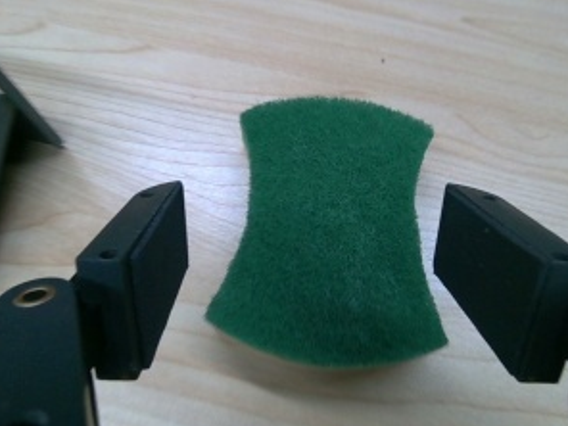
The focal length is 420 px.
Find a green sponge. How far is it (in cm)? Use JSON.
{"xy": [321, 298], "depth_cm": 13.4}
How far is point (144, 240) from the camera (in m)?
0.077
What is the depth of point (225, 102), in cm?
20.2
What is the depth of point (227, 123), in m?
0.197
